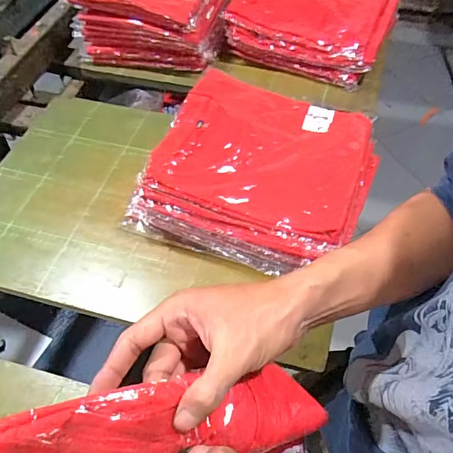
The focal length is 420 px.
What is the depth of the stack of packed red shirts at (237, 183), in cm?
63.0
